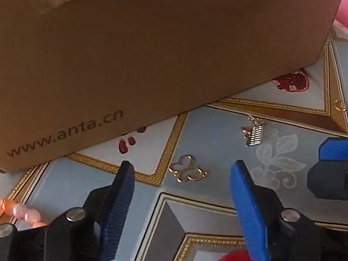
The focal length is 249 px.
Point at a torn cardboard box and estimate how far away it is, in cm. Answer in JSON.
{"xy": [118, 46], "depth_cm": 10.9}
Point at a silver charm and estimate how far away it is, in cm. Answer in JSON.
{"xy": [254, 135], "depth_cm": 16.1}
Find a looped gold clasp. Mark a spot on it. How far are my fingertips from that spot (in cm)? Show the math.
Where the fingertips would meet: at (179, 173), depth: about 13.1 cm
Looped gold clasp: at (188, 168), depth: about 14.3 cm
Ahead = object depth - fingertip depth = 14.3 - 13.1 = 1.2 cm
Right of the fingertips: about 0.5 cm
Down from the fingertips: about 0.1 cm
Straight-line distance = sqrt(ahead^2 + right^2 + down^2) = sqrt(1.2^2 + 0.5^2 + 0.1^2) = 1.3 cm
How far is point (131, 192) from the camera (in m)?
0.11
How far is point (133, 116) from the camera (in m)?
0.15
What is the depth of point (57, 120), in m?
0.12
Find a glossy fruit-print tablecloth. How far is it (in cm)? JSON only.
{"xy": [293, 163], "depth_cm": 14.7}
